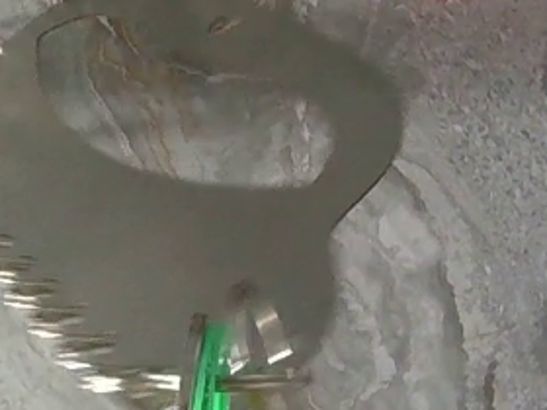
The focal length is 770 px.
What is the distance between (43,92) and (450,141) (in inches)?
5.06

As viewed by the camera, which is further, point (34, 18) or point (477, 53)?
point (477, 53)

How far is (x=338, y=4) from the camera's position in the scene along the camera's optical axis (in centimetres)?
23.6

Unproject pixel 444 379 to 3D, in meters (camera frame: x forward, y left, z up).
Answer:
(0.264, -0.057, -0.059)

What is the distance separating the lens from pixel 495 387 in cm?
26.9

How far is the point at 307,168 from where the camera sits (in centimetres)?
24.1

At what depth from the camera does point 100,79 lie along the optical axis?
220 mm

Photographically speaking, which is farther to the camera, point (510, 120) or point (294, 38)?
point (510, 120)

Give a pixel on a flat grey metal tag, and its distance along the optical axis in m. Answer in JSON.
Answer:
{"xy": [204, 174], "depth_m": 0.232}

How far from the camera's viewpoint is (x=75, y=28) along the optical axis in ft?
0.709

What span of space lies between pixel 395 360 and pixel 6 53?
0.157 m

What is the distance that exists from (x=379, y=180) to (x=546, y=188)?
0.058 m

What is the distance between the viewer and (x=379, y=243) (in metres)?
0.251

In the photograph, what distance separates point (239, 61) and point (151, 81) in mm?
27

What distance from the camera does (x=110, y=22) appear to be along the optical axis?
0.219m

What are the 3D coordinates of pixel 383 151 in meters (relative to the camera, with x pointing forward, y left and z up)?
(0.246, -0.034, 0.017)

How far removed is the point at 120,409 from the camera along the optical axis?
234 mm
